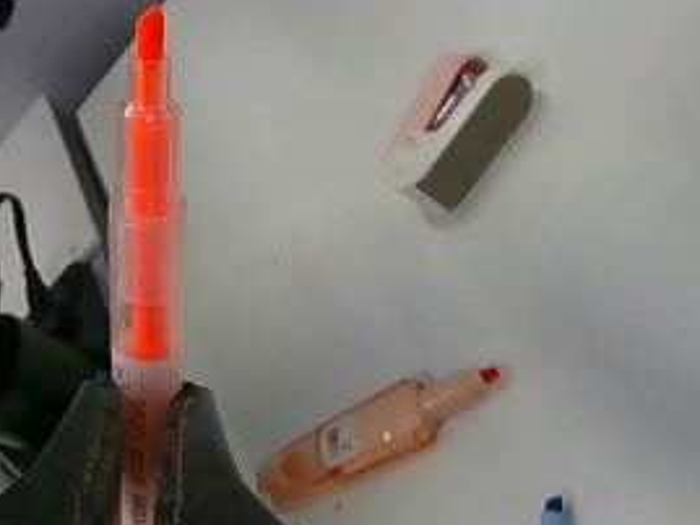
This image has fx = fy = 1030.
**Question:** What's the camera depth reading for pixel [532, 110]?
**Answer:** 42.4 cm

**Question:** Estimate the distance between the camera and pixel [500, 388].
**Answer:** 37.7 cm

**Question:** What is the Euclidean distance between pixel [594, 63] and pixel [677, 245]?
**Answer:** 9.2 cm

**Question:** is pixel [581, 378] further away than 20 cm from cam
**Answer:** yes

**Question:** how much farther is pixel [391, 16] compared to pixel [677, 245]
**Answer:** 15.4 cm

**Question:** What distance is pixel [448, 318] from the camera at?
**Answer:** 40.7 cm

**Question:** For this image, determine the depth of pixel [594, 63].
**Answer:** 41.4 cm

